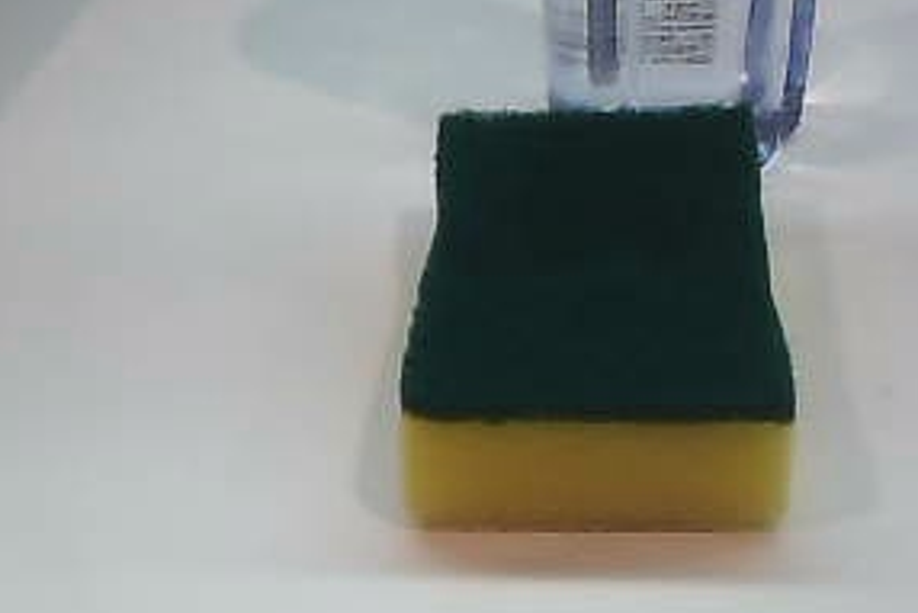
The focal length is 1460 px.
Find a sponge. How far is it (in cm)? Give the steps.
Position in the image: (595, 377)
Endpoints: (415, 317), (778, 317)
Size in the image = 778 − 415 = 363 px
True size ≈ 6.7 cm
Distance = focal length × true size ÷ size in the image = 1460 × 6.7 ÷ 363 = 26.9 cm
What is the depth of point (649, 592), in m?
0.26
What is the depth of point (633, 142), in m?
0.31
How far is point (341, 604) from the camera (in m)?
0.26
